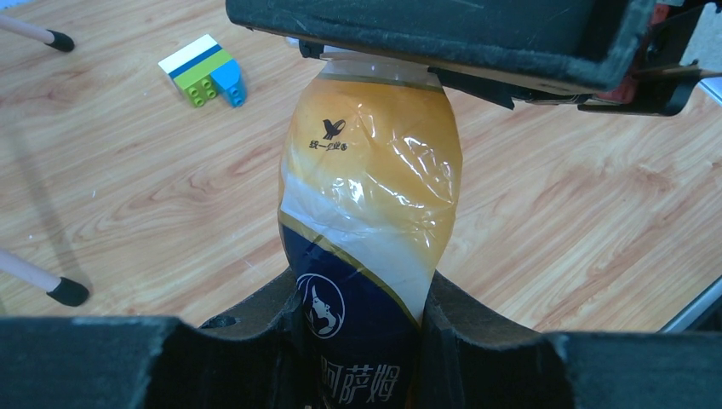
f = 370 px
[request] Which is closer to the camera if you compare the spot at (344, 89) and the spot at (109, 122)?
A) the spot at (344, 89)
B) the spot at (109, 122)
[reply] A
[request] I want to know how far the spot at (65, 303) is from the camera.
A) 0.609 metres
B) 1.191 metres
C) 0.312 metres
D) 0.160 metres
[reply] C
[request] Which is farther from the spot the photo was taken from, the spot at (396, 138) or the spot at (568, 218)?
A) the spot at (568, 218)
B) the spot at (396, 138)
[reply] A
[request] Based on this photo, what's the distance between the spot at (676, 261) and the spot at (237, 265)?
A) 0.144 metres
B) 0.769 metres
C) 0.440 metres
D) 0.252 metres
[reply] C
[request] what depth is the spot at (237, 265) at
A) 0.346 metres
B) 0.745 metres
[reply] A
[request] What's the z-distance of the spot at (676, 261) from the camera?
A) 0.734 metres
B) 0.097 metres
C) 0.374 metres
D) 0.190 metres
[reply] C
